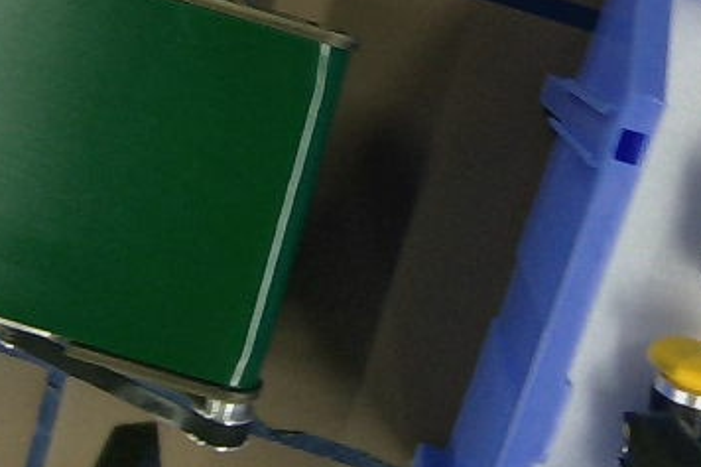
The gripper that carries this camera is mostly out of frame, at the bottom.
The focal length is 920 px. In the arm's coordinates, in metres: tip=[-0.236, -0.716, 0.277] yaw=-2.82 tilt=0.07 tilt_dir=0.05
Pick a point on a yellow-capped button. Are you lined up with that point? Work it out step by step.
Yellow-capped button: at (694, 365)
Where the gripper would land: (392, 188)
Gap right in the picture ~ 0.124 m
Gap up in the picture ~ -0.069 m
Picture right, in the arm's axes = (cos(yaw), sin(yaw)) = (cos(-2.82), sin(-2.82)) = (-0.949, -0.316)
Picture up, in the arm's axes = (-sin(yaw), cos(yaw)) = (0.316, -0.949)
Move = gap right * picture right + gap up * picture up = 0.124 * (-0.949, -0.316) + (-0.069) * (0.316, -0.949) = (-0.139, 0.026) m
Goal = tip + move = (-0.236, -0.716) + (-0.139, 0.026) = (-0.375, -0.690) m
Length of the move = sqrt((-0.139)**2 + 0.026**2) = 0.141 m
Lined up (within 0.02 m)? 0.141 >= 0.02, so no
